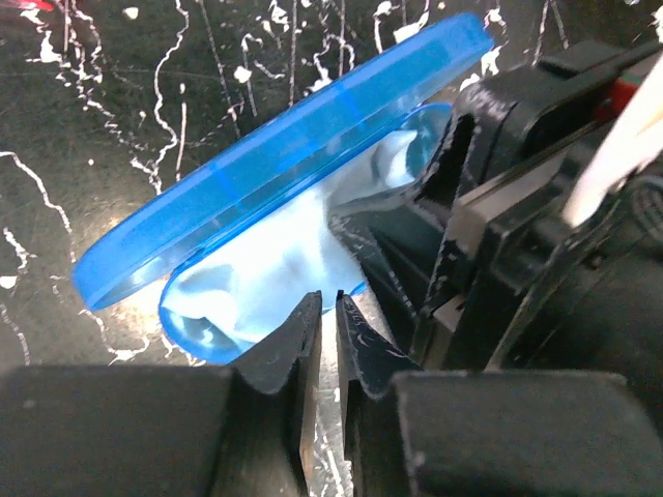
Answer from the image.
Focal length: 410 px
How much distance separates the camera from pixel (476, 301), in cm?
Roughly 8.4 centimeters.
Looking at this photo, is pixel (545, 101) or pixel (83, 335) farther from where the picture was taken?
Pixel (83, 335).
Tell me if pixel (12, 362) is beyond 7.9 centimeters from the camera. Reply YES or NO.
YES
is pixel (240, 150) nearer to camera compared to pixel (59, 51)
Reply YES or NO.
YES
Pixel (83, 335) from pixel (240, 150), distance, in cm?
About 13.6 centimeters.
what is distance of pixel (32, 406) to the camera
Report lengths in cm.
Depth: 3.2 centimeters.
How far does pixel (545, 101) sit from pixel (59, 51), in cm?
18.1 centimeters
